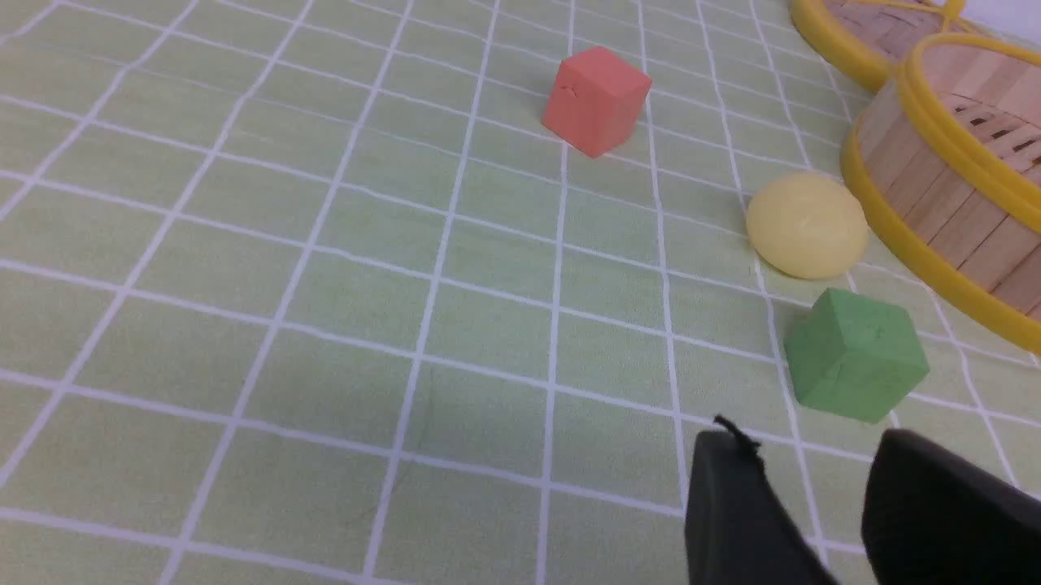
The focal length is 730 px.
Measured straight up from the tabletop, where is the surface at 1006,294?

2.0 cm

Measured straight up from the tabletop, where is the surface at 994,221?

4.6 cm

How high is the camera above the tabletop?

19.9 cm

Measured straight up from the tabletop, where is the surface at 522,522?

0.0 cm

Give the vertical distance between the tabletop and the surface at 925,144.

5.1 cm

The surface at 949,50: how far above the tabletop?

6.0 cm

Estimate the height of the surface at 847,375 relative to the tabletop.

2.2 cm

